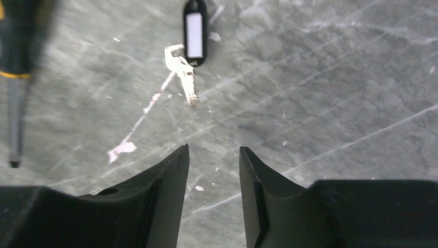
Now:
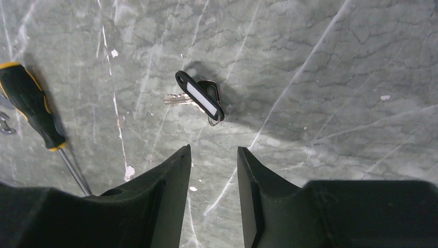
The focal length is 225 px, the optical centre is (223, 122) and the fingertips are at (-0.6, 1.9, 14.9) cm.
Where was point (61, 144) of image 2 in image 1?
[26, 73]
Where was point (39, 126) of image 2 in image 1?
[14, 36]
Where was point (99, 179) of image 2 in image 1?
[57, 138]
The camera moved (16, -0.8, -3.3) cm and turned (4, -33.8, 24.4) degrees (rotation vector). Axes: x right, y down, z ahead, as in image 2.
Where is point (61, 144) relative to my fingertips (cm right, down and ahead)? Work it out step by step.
Match in image 1: (26, 73)
Lens distortion: small
Without the rotation = (26, 73) rotated by (-4, 33.8, -24.4) degrees = (192, 139)
Shift in x = 192 - 61 = 131 px
Pixels from centre = 192 - 223 = -31 px
Depth = (focal length * move right - pixels from centre * move ahead) / shift = (225 * 16 - (-31) * (-3.3)) / 131 = (3600 - 102.3) / 131 = 3497.7 / 131 = 26.7 cm
Right of the camera ≈ -19.4 cm
Down from the camera ≈ 2.6 cm
From the fingertips = (right, down, depth) - fingertips = (-19.4, 2.6, 26.7) - (-0.6, 1.9, 14.9) = (-18.8, 0.7, 11.8) cm
Between the fingers? no
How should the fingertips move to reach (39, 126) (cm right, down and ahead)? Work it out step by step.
Match in image 1: (14, 36)
Lens distortion: small
Without the rotation = (14, 36) rotated by (-4, 33.8, -24.4) degrees = (177, 118)
Shift in x = 177 - 39 = 138 px
Pixels from centre = 177 - 223 = -46 px
Depth = (focal length * move right - pixels from centre * move ahead) / shift = (225 * 16 - (-46) * (-3.3)) / 138 = (3600 - 151.8) / 138 = 3448.2 / 138 = 25.0 cm
Right of the camera ≈ -20.7 cm
Down from the camera ≈ 0.4 cm
From the fingertips = (right, down, depth) - fingertips = (-20.7, 0.4, 25.0) - (-0.6, 1.9, 14.9) = (-20.1, -1.5, 10.1) cm
Between the fingers? no
